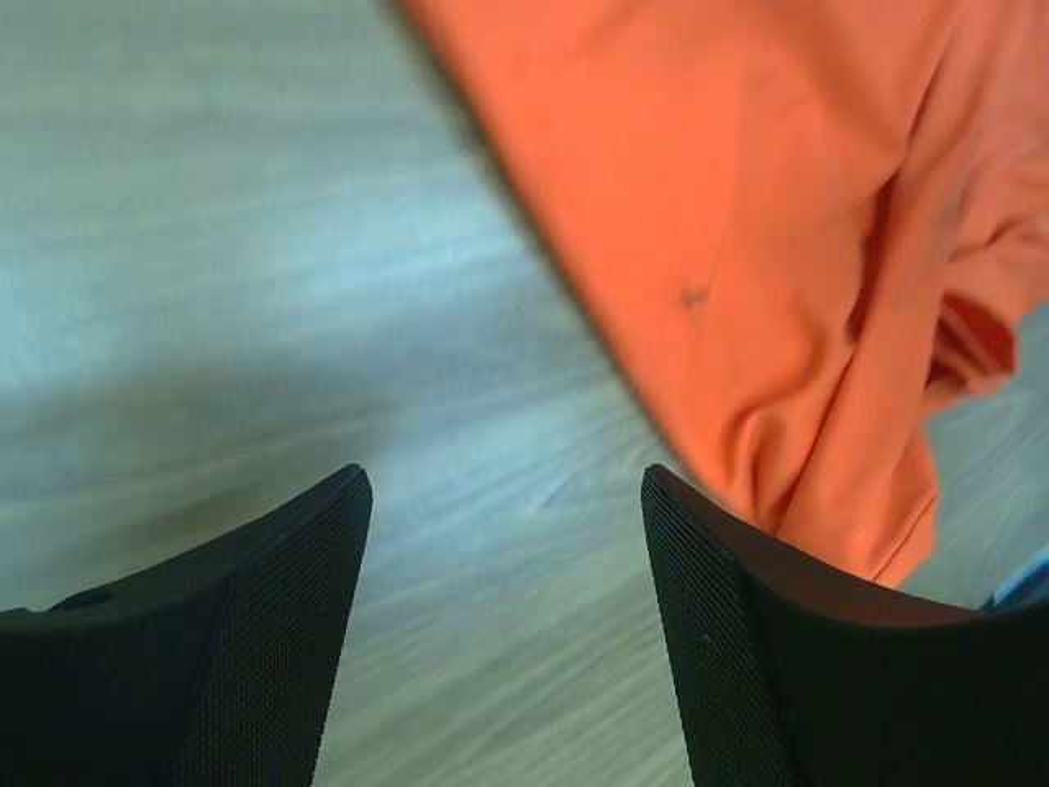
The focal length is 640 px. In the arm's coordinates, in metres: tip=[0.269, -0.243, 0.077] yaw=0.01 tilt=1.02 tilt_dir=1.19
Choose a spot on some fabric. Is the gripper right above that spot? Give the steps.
Fabric: pixel (784, 195)
Going straight down, the gripper lands at: (402, 458)
Error right in the image ~ 0.178 m
Error up in the image ~ 0.112 m
Image right, in the arm's axes = (cos(yaw), sin(yaw)) = (cos(0.01), sin(0.01)) = (1.000, 0.010)
Image up, in the arm's axes = (-sin(yaw), cos(yaw)) = (-0.010, 1.000)
Move = error right * image right + error up * image up = 0.178 * (1.000, 0.010) + 0.112 * (-0.010, 1.000) = (0.177, 0.114) m
Goal = tip + move = (0.269, -0.243) + (0.177, 0.114) = (0.446, -0.129) m
Distance to move = sqrt(0.177**2 + 0.114**2) = 0.211 m
Lined up (within 0.02 m)? 0.211 >= 0.02, so no
